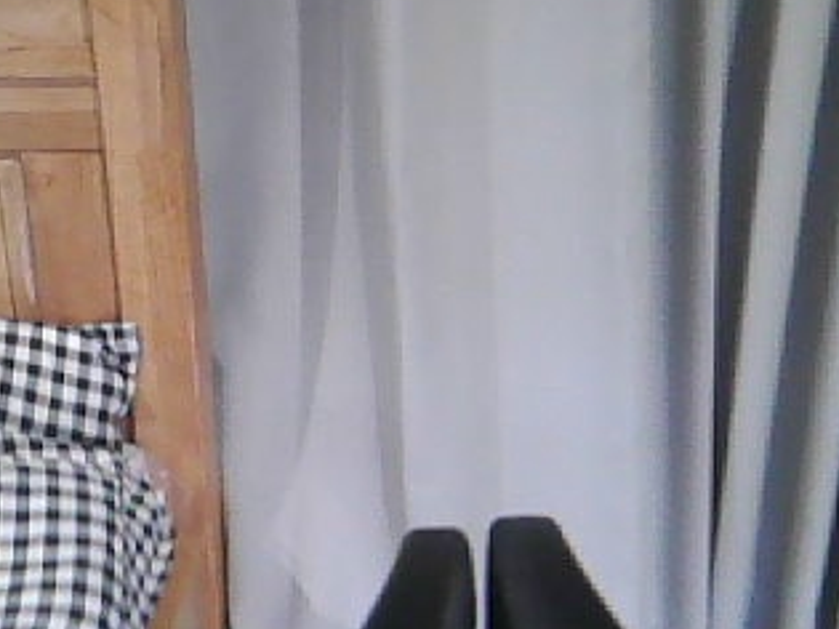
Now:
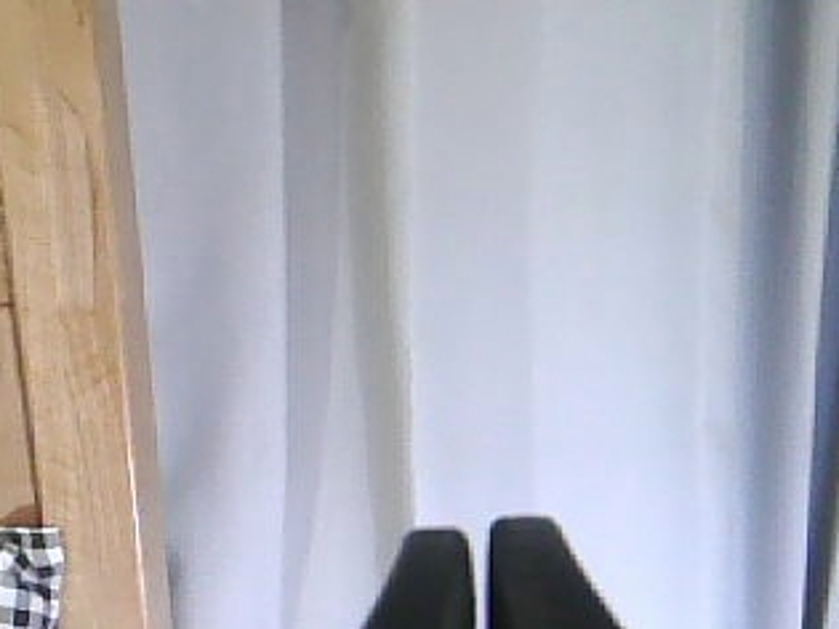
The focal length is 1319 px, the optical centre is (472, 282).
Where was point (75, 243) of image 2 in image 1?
[149, 102]
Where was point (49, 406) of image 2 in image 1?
[127, 228]
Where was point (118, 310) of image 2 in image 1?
[180, 154]
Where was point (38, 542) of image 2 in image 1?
[119, 334]
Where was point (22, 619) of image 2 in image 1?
[108, 391]
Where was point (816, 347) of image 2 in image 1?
[717, 210]
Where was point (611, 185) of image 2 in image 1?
[550, 71]
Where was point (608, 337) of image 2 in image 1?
[550, 191]
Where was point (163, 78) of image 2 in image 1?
out of view
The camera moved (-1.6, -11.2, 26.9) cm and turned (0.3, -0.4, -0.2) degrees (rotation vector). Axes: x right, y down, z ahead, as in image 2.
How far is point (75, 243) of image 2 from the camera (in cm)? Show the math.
Match in image 1: (149, 102)
Lens distortion: small
With the camera's turn undone = (149, 102) rotated by (-0.3, 0.4, 0.2) degrees = (160, 108)
Shift in y = 108 − 243 = -135 px
Pixels from centre = 108 − 282 = -174 px
Depth = (focal length × move down − pixels from centre × move ahead) ÷ shift = (1319 × (-11.2) − (-174) × 26.9) ÷ (-135) = (-14772.8 − (-4680.6)) ÷ (-135) = -10092.2 ÷ (-135) = 74.8 cm
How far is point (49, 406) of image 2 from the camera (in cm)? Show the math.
Match in image 1: (127, 228)
Lens distortion: small
With the camera's turn undone = (127, 228) rotated by (-0.3, 0.4, 0.2) degrees = (137, 234)
Shift in y = 234 − 406 = -172 px
Pixels from centre = 234 − 282 = -48 px
Depth = (focal length × move down − pixels from centre × move ahead) ÷ shift = (1319 × (-11.2) − (-48) × 26.9) ÷ (-172) = (-14772.8 − (-1291.2)) ÷ (-172) = -13481.6 ÷ (-172) = 78.4 cm
